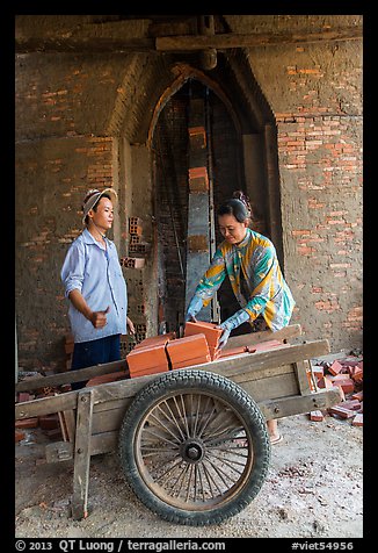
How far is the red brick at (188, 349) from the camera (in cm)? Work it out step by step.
Edges: (168, 355), (208, 347)
Actual size ~ 25.3 cm
Size in pixels = sqrt((208 - 168)**2 + (355 - 347)**2) = 41 px
Focal length ~ 410 px
Distance from the camera = focal length * actual size / size in pixels = 410 * 25.3 / 41 = 253.0 cm
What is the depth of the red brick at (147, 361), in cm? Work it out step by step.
Edges: (127, 364), (167, 357)
Actual size ~ 24.8 cm
Size in pixels = sqrt((167 - 127)**2 + (364 - 357)**2) = 41 px
Distance from the camera = focal length * actual size / size in pixels = 410 * 24.8 / 41 = 248.0 cm
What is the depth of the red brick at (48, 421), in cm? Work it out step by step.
Edges: (38, 422), (59, 422)
Actual size ~ 19.9 cm
Size in pixels = 59 - 38 = 21 px
Distance from the camera = focal length * actual size / size in pixels = 410 * 19.9 / 21 = 388.5 cm
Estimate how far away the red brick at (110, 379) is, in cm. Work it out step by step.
Edges: (87, 383), (128, 374)
Actual size ~ 29.6 cm
Size in pixels = sqrt((128 - 87)**2 + (383 - 374)**2) = 42 px
Distance from the camera = focal length * actual size / size in pixels = 410 * 29.6 / 42 = 289.0 cm
